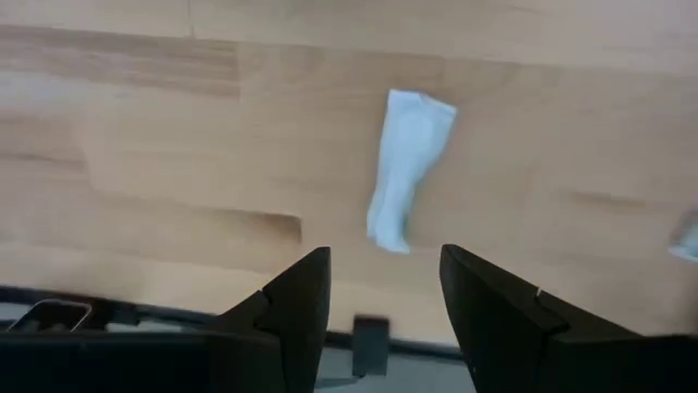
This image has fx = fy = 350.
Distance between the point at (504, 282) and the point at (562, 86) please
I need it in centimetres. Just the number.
12.3
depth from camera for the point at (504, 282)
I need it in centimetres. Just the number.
7.8
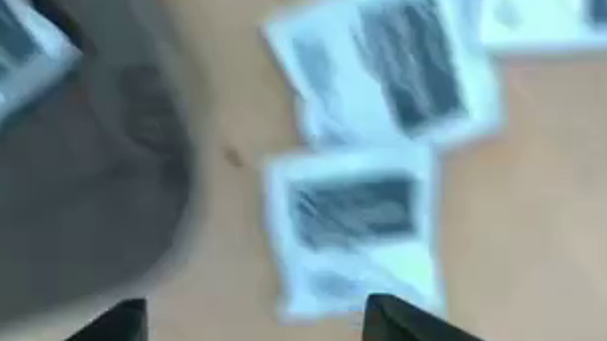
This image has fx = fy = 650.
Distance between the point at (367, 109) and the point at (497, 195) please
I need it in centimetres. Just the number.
4.6
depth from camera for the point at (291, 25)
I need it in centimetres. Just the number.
19.0
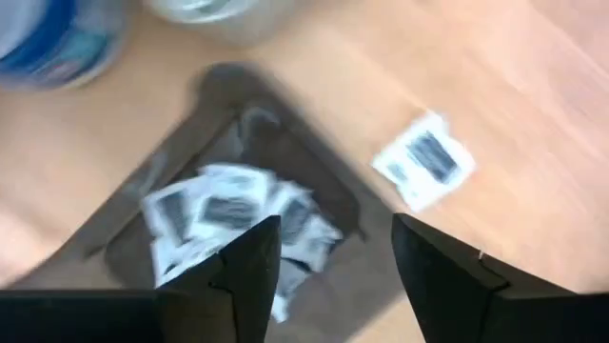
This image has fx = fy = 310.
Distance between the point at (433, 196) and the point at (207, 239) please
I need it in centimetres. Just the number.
16.1
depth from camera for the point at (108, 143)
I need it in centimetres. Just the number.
21.7
